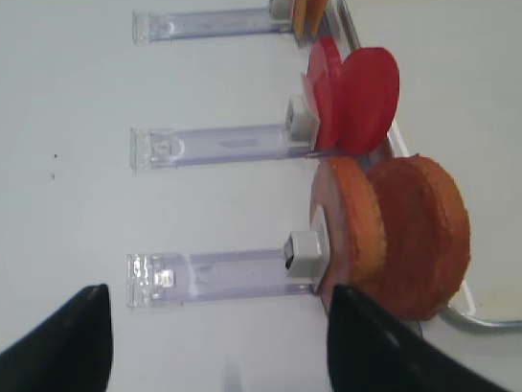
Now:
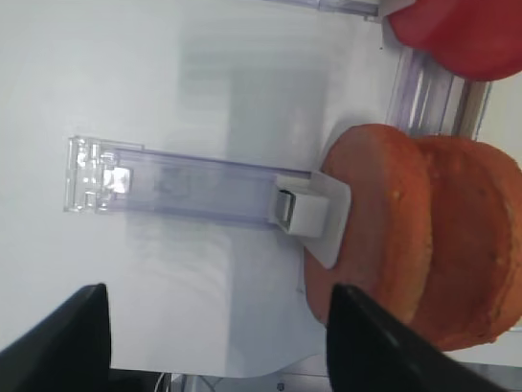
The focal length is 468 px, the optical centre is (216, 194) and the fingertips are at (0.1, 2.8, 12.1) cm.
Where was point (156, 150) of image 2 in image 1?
[190, 255]
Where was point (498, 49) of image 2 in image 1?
[372, 123]
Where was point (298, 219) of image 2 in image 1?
[298, 247]
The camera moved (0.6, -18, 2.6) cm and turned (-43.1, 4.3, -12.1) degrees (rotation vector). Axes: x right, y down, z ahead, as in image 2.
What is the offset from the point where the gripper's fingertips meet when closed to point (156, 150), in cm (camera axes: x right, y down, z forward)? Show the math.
Same point in image 1: (190, 255)
Lens distortion: small
With the camera's turn undone = (190, 255) rotated by (43.1, -4.3, 12.1) degrees = (173, -154)
Shift in y = -154 - 150 = -304 px
Pixels from centre = -154 - 194 = -348 px
Depth = (focal length * move down - pixels from centre * move ahead) / shift = (468 * (-18) - (-348) * 2.6) / (-304) = (-8424 - (-904.8)) / (-304) = -7519.2 / (-304) = 24.7 cm
Right of the camera = (x - centre x) * depth / focal length = (156 - 216) * 24.7 / 468 = -3.2 cm
Down from the camera = (y - centre y) * depth / focal length = (150 - 194) * 24.7 / 468 = -2.3 cm
From the fingertips = (right, down, depth) - fingertips = (-3.2, -2.3, 24.7) - (0.1, 2.8, 12.1) = (-3.3, -5.1, 12.6) cm
Between the fingers? no
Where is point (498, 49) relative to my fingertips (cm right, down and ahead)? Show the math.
Same point in image 1: (372, 123)
Lens distortion: small
With the camera's turn undone = (372, 123) rotated by (43.1, -4.3, 12.1) degrees = (470, -318)
Shift in y = -318 - 49 = -367 px
Pixels from centre = -318 - 194 = -512 px
Depth = (focal length * move down - pixels from centre * move ahead) / shift = (468 * (-18) - (-512) * 2.6) / (-367) = (-8424 - (-1331.2)) / (-367) = -7092.8 / (-367) = 19.3 cm
Right of the camera ≈ 11.5 cm
Down from the camera ≈ -5.9 cm
From the fingertips = (right, down, depth) - fingertips = (11.5, -5.9, 19.3) - (0.1, 2.8, 12.1) = (11.4, -8.7, 7.2) cm
Between the fingers? no
